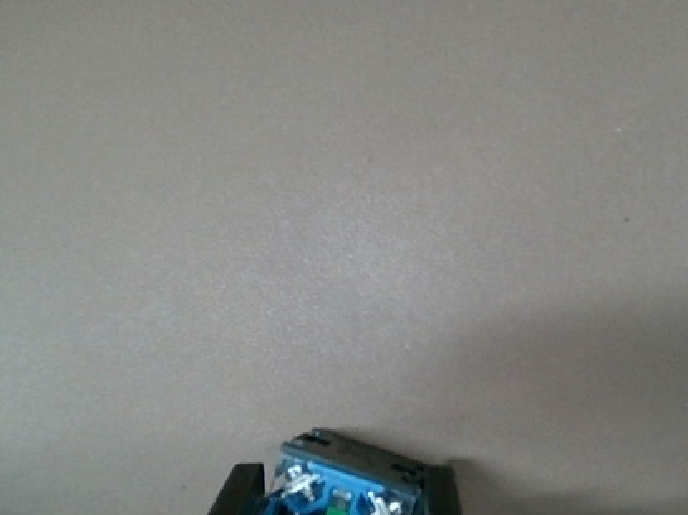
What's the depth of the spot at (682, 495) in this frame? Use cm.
15 cm
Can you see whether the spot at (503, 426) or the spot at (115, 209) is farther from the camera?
The spot at (115, 209)
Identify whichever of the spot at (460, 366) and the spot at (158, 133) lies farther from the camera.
The spot at (158, 133)
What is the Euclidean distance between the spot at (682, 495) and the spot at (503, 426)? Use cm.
5 cm
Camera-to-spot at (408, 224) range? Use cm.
17 cm
